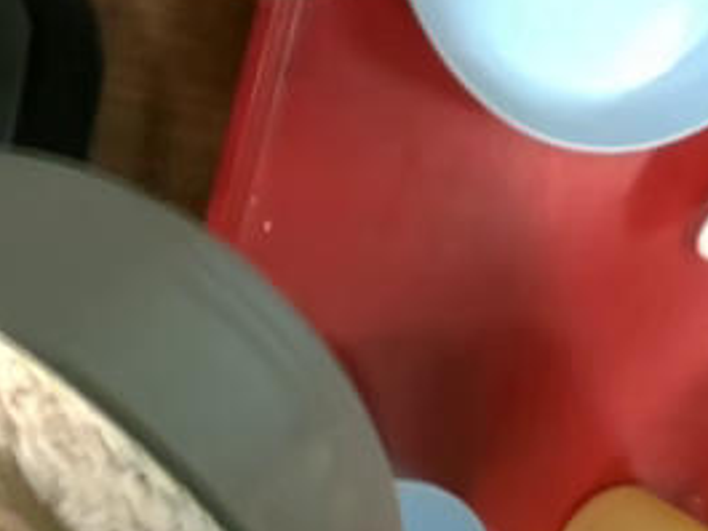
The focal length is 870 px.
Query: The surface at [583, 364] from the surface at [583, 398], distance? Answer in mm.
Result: About 17 millimetres.
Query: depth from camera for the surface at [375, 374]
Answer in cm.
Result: About 29.3 centimetres.
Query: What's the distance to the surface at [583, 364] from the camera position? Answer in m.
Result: About 0.334 metres.
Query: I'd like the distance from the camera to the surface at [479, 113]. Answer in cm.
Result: About 27.2 centimetres.
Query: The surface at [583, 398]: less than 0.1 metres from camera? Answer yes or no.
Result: No.
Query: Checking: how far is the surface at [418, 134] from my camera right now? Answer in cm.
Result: About 26.6 centimetres.
